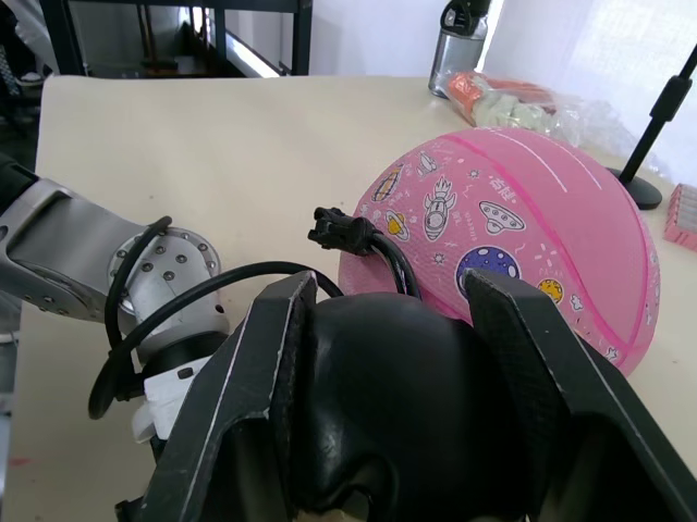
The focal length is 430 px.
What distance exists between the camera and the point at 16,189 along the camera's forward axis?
215 mm

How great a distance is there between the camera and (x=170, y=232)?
0.243 meters

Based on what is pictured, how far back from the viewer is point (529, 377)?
6.6 centimetres

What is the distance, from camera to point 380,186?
0.234m

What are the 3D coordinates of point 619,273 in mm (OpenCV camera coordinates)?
(125, 8, 195)

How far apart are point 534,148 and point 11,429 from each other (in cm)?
32.1

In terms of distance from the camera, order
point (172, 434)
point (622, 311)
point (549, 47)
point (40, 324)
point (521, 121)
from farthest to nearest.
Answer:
point (549, 47)
point (521, 121)
point (40, 324)
point (622, 311)
point (172, 434)

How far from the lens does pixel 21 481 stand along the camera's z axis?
21.3cm

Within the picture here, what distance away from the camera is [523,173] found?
19.7 cm

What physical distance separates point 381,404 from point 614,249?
0.176 m

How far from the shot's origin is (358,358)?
72 millimetres

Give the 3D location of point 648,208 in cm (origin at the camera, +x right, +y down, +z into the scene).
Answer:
(39.3, -6.4, 55.4)

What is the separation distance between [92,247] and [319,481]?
0.220 metres

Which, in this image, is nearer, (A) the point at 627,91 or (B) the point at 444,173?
(B) the point at 444,173

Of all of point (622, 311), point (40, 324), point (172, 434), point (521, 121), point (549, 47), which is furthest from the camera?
point (549, 47)

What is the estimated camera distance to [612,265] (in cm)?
19.3

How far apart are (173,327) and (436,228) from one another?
0.135 meters

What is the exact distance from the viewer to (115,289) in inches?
8.44

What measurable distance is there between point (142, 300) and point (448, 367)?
189mm

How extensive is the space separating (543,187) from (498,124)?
1.674 feet

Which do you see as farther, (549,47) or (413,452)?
(549,47)

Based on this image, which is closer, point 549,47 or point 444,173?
point 444,173

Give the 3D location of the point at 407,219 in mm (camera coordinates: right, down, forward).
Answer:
(28, -18, 207)
